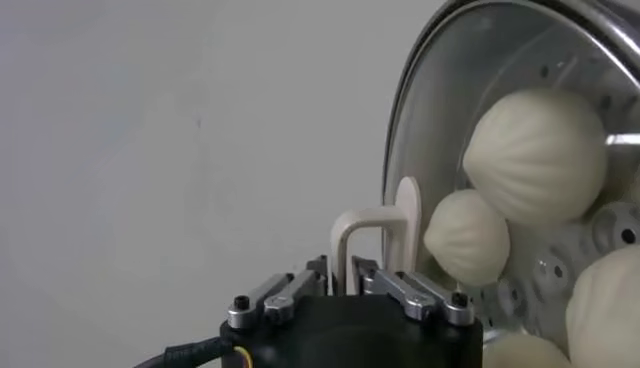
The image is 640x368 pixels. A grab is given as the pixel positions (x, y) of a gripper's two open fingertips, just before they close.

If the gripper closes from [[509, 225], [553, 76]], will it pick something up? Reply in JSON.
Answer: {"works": true}

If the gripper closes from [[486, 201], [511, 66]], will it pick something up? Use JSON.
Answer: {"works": false, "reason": "slips"}

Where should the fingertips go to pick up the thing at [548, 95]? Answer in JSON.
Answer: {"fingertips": [[519, 232], [555, 76]]}

